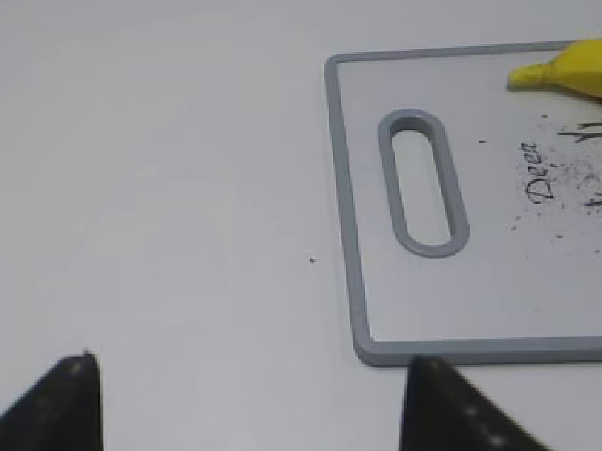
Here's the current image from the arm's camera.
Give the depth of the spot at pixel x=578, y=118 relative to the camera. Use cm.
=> 46.6
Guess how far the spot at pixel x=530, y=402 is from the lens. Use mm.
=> 362
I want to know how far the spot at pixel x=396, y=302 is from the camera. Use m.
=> 0.388
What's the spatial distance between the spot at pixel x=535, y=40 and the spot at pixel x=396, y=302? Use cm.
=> 23.7
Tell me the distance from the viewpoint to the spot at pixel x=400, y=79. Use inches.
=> 19.4
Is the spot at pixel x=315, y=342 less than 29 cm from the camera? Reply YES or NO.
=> NO
